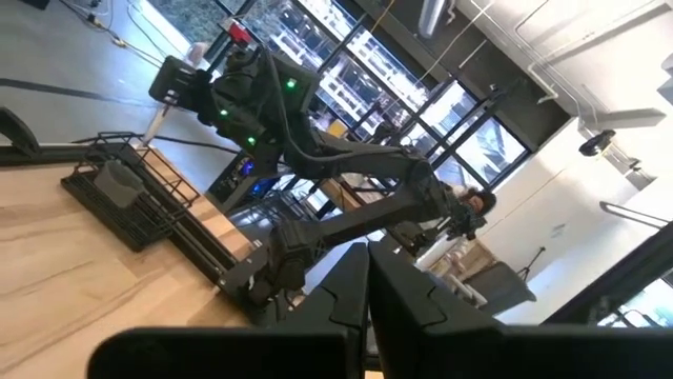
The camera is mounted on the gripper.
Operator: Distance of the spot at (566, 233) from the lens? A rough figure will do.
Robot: Measured from the camera, the spot at (566, 233) is 152 in away.
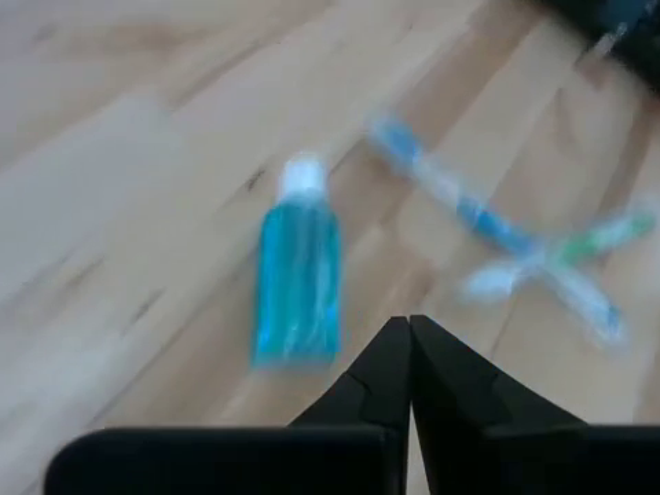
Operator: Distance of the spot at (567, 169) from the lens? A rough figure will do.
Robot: Measured from the camera, the spot at (567, 169) is 12 in away.
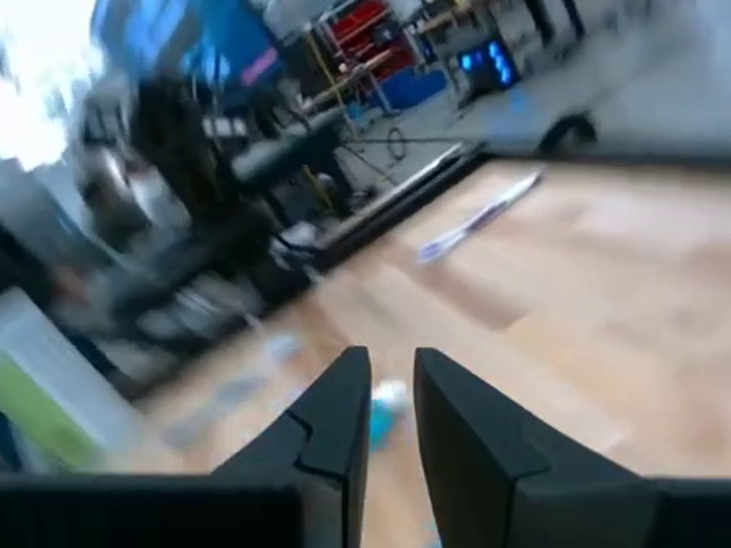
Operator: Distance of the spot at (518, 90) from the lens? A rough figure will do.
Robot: Measured from the camera, the spot at (518, 90) is 175 in away.
